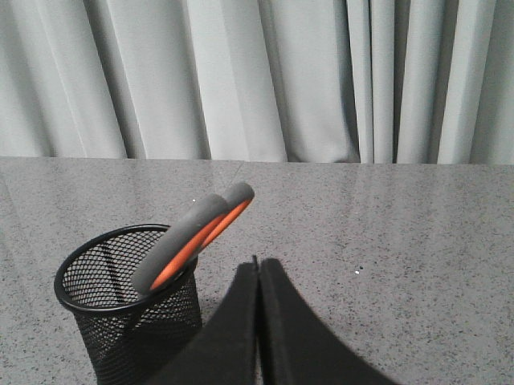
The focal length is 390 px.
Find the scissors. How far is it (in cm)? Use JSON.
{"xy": [181, 245], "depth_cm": 19.1}
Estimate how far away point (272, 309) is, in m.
0.085
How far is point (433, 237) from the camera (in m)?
0.421
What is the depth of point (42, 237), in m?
0.476
